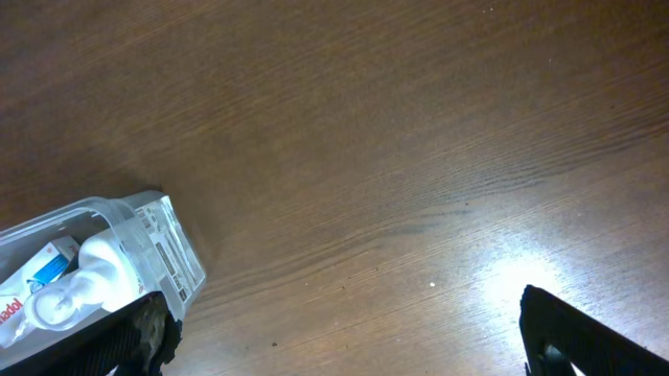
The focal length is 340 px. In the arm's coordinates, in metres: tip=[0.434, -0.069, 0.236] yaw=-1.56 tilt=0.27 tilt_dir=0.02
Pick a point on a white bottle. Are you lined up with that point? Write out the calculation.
White bottle: pixel (98, 286)
Spot straight below the gripper: (333, 182)
Error right in the image ≈ -0.170 m
Error up in the image ≈ -0.061 m
Image right, in the arm's axes = (cos(yaw), sin(yaw)) = (cos(-1.56), sin(-1.56)) = (0.011, -1.000)
Image up, in the arm's axes = (-sin(yaw), cos(yaw)) = (1.000, 0.011)
Move = error right × image right + error up × image up = -0.170 × (0.011, -1.000) + (-0.061) × (1.000, 0.011) = (-0.063, 0.169) m
Target = tip + move = (0.434, -0.069) + (-0.063, 0.169) = (0.371, 0.100) m
Length of the move = √((-0.063)² + 0.169²) = 0.180 m
Lined up (within 0.02 m)? 0.180 ≥ 0.02, so no
